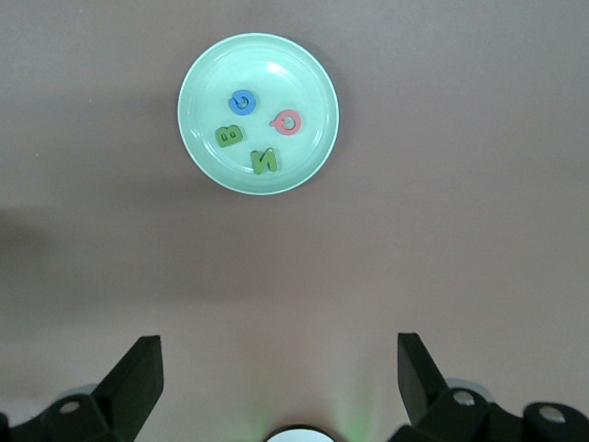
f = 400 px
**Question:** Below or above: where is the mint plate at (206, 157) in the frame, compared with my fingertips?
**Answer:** above

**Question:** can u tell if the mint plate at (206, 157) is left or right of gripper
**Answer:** left

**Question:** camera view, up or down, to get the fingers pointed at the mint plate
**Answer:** up

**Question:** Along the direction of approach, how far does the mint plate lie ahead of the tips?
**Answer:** 36.3 centimeters

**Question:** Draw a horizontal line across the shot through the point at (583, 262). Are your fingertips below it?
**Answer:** yes

